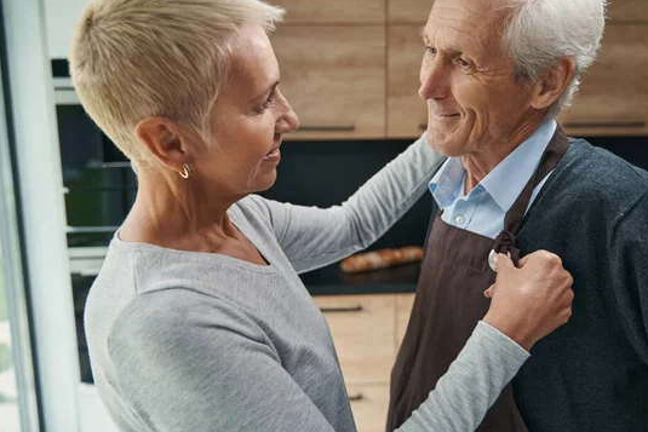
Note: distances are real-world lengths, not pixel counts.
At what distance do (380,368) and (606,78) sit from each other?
1.45 m

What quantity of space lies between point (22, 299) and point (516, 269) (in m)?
2.01

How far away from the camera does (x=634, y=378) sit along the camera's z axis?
1010 mm

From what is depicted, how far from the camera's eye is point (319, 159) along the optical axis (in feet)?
9.26

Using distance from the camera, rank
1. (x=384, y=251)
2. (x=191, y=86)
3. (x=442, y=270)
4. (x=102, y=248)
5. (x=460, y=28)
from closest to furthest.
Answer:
(x=191, y=86) < (x=460, y=28) < (x=442, y=270) < (x=102, y=248) < (x=384, y=251)

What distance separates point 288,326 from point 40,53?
1755 mm

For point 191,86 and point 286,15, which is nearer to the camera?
point 191,86

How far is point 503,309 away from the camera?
857 millimetres

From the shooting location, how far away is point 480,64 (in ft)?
3.25

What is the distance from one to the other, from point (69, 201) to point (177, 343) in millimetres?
1650

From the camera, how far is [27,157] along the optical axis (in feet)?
7.35

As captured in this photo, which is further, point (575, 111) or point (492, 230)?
point (575, 111)

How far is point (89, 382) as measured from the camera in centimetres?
231

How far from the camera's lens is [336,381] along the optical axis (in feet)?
3.11

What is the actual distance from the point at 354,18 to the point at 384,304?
1.10m

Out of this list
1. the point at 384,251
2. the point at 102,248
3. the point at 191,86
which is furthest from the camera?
the point at 384,251

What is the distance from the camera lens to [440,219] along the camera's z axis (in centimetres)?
122

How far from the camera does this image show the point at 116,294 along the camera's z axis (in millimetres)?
779

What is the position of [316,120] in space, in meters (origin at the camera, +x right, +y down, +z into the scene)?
(-0.03, -0.38, 2.43)

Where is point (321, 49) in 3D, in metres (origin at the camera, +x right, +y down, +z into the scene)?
(-0.01, -0.65, 2.38)

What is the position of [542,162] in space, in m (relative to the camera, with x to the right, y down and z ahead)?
(0.37, -0.09, 1.04)

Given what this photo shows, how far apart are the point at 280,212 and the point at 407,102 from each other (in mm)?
1384

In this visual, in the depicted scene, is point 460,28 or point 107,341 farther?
point 460,28
